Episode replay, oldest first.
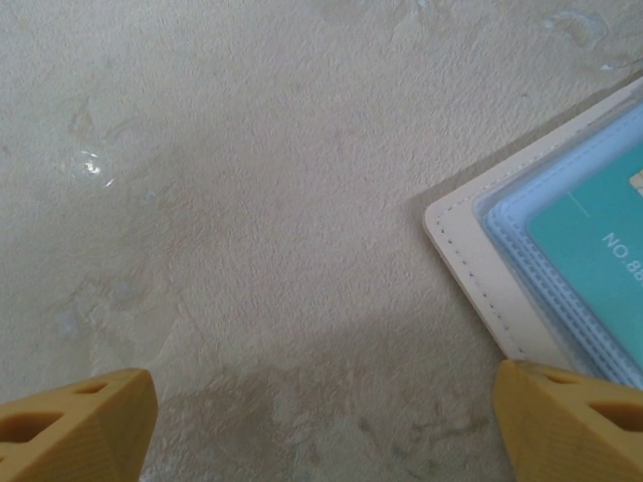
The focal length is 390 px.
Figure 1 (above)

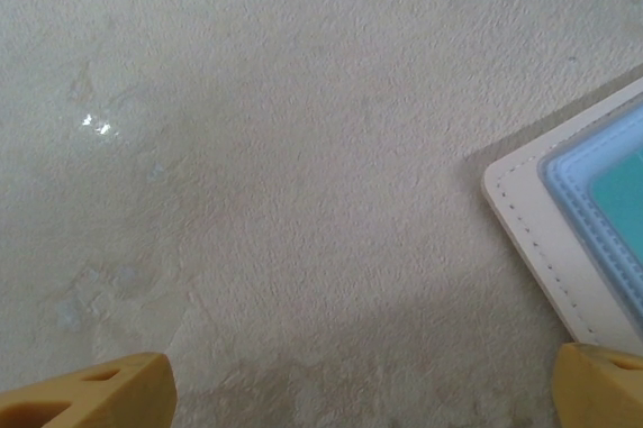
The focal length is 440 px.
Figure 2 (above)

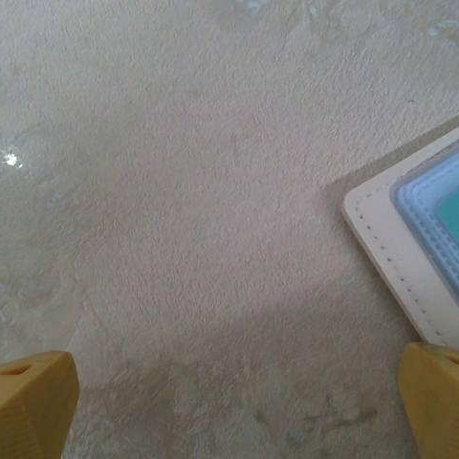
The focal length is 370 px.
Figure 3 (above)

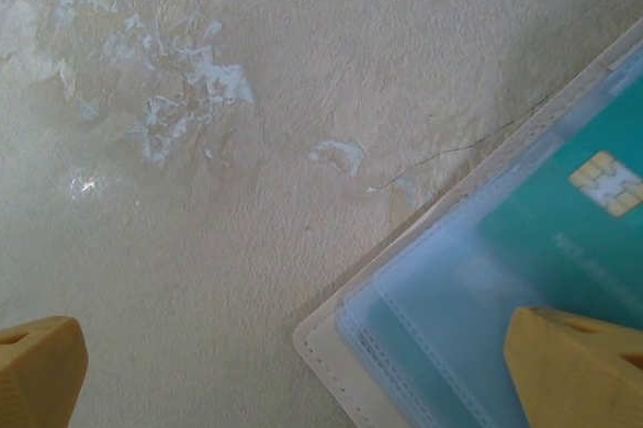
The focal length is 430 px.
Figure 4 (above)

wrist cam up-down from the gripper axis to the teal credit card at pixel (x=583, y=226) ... up: 19 mm
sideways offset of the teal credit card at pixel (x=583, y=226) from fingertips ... right: 66 mm
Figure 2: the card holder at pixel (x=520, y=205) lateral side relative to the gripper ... right
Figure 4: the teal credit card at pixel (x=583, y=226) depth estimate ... 96 mm
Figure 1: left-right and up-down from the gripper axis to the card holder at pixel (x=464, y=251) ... right: 36 mm, up: 25 mm
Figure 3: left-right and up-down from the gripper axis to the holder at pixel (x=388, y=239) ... right: 41 mm, up: 26 mm
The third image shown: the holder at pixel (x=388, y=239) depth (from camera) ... 98 mm
